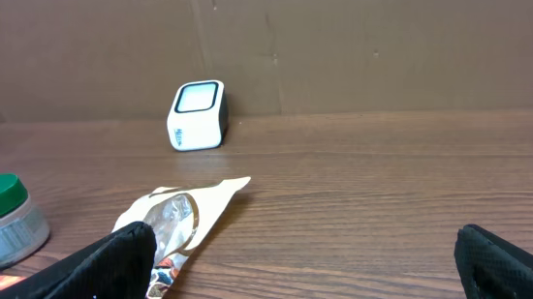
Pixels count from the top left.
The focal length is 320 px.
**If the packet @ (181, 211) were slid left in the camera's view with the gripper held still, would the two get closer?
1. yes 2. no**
2

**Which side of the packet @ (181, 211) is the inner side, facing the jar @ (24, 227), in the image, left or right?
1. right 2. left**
2

